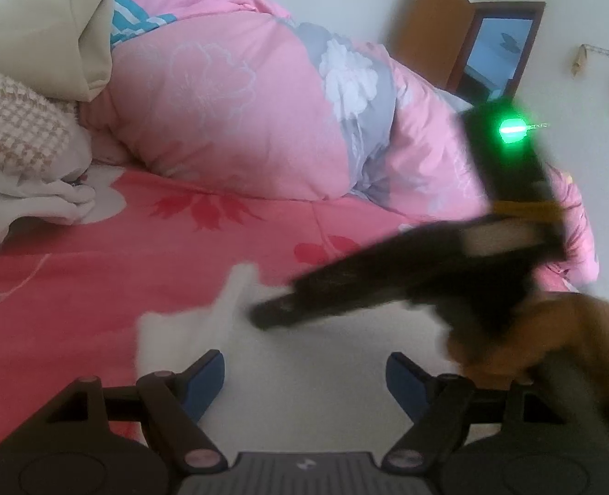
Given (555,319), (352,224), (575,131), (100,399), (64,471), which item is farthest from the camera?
(575,131)

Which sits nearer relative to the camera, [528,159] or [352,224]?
[528,159]

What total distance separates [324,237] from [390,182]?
21.4 cm

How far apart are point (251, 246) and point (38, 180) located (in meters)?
0.218

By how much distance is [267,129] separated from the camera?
0.407 metres

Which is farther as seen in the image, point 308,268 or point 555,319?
point 308,268

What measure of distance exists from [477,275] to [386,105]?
0.414 meters

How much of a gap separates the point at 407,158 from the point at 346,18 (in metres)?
2.232

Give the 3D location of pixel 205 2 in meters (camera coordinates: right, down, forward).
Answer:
(-0.131, -0.333, 0.362)

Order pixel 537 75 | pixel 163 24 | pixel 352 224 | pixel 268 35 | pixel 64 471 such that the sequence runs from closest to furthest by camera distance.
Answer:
pixel 64 471 < pixel 163 24 < pixel 268 35 < pixel 352 224 < pixel 537 75

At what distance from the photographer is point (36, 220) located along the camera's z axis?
23.4cm

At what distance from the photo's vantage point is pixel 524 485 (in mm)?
41

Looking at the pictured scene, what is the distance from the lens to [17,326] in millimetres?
146

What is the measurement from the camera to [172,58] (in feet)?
1.080

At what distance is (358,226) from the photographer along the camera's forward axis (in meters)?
0.504

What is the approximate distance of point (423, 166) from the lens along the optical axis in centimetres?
53.0

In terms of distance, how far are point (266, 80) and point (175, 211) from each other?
19.5cm

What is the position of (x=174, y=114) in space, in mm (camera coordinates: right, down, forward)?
(-148, -156, 355)

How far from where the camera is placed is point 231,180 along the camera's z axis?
42.5 cm

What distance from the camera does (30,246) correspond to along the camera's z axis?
0.681 feet

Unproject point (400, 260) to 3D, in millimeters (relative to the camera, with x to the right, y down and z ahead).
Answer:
(41, 5, 142)

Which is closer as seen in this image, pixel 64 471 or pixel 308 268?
pixel 64 471

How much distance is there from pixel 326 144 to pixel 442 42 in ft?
8.228
